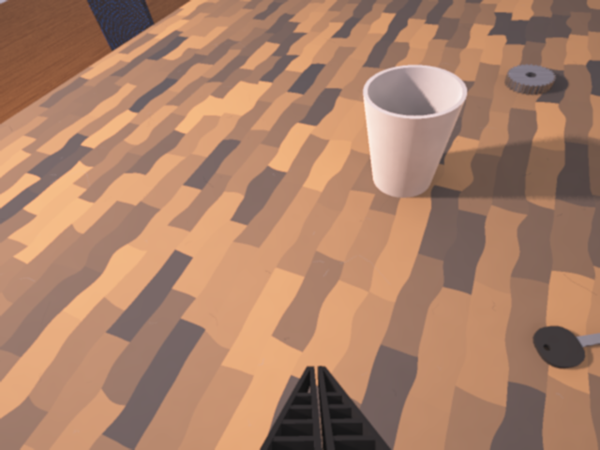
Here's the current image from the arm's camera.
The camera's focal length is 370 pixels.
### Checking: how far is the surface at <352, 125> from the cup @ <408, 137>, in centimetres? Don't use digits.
fourteen centimetres

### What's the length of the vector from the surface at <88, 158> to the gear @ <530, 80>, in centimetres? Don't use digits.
forty-eight centimetres

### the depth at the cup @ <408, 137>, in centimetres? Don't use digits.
twenty-six centimetres

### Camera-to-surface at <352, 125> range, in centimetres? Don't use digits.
thirty-nine centimetres

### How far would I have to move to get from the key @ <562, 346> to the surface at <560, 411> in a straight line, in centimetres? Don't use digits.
four centimetres

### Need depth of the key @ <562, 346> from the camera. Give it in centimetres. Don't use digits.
twenty-two centimetres

